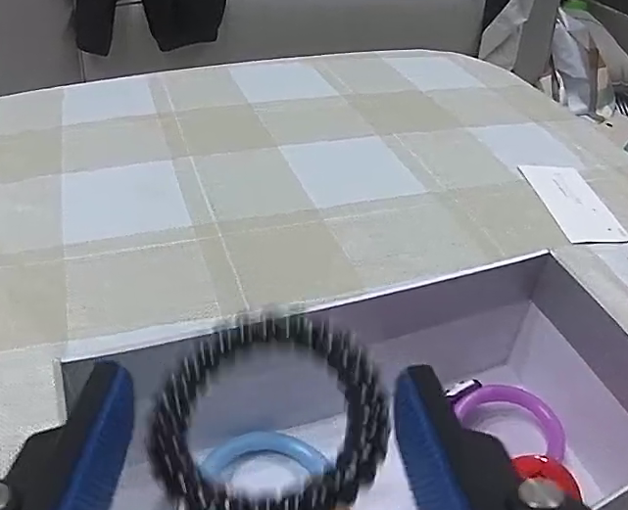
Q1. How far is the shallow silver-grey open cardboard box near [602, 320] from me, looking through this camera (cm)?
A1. 19.9 centimetres

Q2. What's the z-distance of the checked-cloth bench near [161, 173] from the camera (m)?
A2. 0.361 metres

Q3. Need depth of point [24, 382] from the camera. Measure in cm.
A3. 22.7 centimetres

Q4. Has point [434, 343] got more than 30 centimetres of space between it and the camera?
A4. nope

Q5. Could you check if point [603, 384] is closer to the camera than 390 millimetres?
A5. yep

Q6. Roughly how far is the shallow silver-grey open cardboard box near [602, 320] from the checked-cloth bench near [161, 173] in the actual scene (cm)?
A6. 26.6 centimetres

